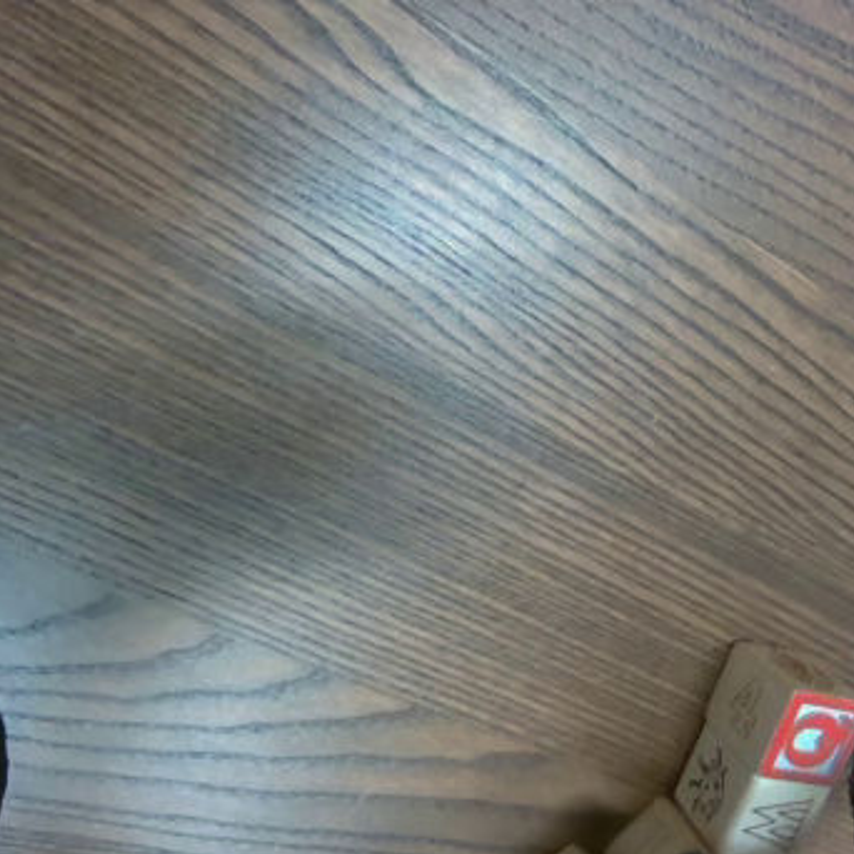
State the lateral offset of the plain whitish cube near 655,837 with respect to the gripper tips. (Unit: meters)
Answer:
0.080 meters to the right
Work out how far the plain whitish cube near 655,837 is from the camera's viewpoint. (Unit: meters)
Answer:
~0.269 meters
Looking through the wrist camera, do I go up or down to face the plain whitish cube near 655,837 head-on?
Answer:
down
